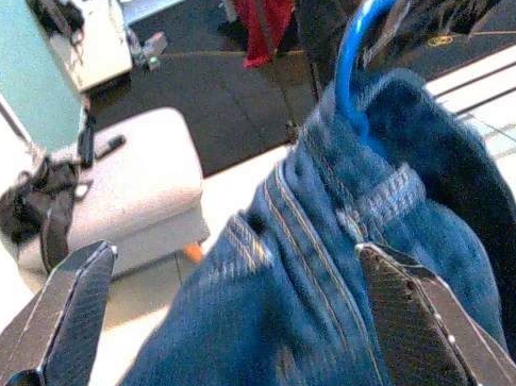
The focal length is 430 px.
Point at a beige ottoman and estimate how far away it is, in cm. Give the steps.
Pixel: (142, 207)
Edges: (73, 216), (199, 167)
Apparent span = √((199 − 73)² + (216 − 167)²) = 135 px
Actual span ≈ 36.5 cm
Distance = focal length × actual span ÷ apparent span = 430 × 36.5 ÷ 135 = 116.3 cm
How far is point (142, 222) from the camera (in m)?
1.137
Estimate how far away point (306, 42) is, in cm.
102.5
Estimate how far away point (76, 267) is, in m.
0.096
